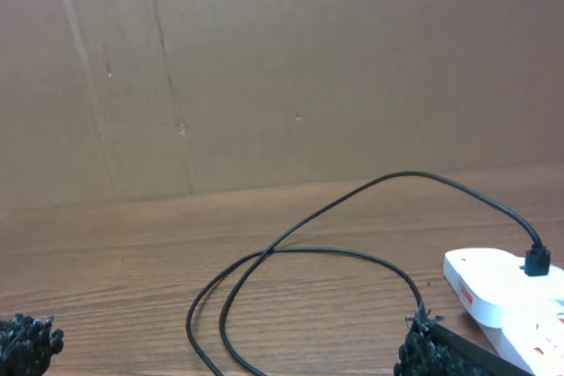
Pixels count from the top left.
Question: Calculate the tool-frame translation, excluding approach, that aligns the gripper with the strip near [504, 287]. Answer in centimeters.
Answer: right by 20.5 centimeters and down by 10.0 centimeters

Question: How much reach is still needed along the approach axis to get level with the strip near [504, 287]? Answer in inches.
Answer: about 6.0 inches

